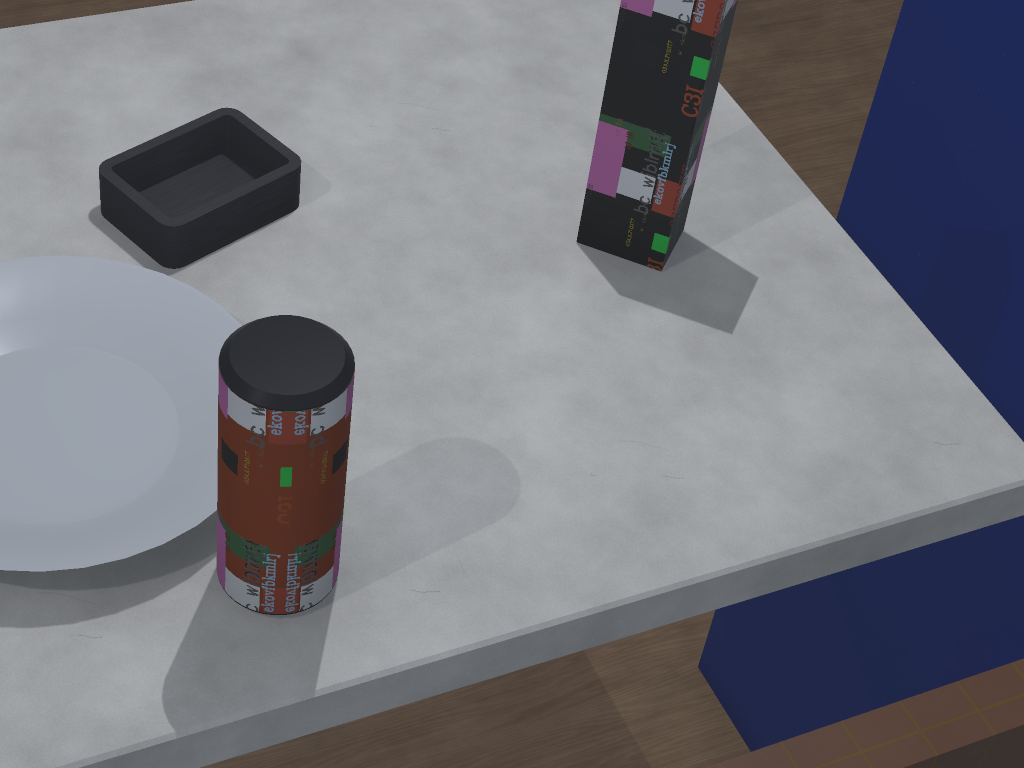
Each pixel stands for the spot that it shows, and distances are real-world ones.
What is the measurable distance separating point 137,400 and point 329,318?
11.2 cm

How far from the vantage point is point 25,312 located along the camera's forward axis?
0.900 metres

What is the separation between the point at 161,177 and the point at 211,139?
0.035 meters

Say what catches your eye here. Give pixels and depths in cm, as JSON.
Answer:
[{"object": "can", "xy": [282, 462], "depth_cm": 73.0}]

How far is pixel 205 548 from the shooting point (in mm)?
824

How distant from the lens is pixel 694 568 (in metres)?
0.849

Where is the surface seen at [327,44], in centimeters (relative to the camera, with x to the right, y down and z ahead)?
(-11.0, -20.2, 110.7)

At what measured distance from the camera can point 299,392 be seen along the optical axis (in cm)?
71.1

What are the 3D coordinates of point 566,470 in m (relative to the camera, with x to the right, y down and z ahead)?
(0.026, 0.041, 0.883)

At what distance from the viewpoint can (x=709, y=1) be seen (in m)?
0.878

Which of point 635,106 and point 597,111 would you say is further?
point 597,111

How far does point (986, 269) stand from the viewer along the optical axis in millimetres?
1391

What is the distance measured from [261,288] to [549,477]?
0.186 meters

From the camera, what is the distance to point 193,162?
100.4 cm

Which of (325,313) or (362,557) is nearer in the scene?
(362,557)

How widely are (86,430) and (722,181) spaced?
397 millimetres

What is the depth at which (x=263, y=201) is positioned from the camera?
38.20 inches

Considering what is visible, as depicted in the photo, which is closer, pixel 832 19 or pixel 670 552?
pixel 670 552
